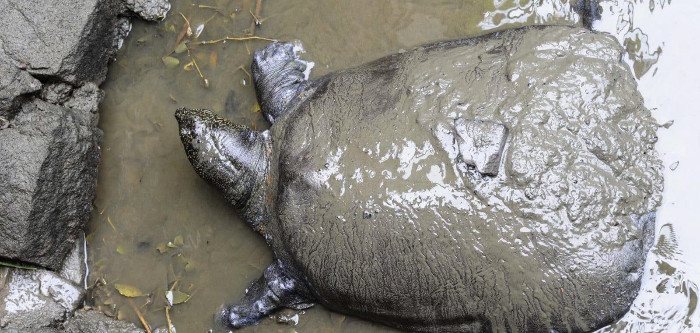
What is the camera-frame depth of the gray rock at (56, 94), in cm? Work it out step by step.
Edge pixels: (40, 93), (71, 93)
True size across the view ≈ 25.5 cm
Size in the image = 71 − 40 = 31 px
Focal length ≈ 510 px
Depth = focal length × true size / size in the image = 510 × 25.5 / 31 = 419.5 cm
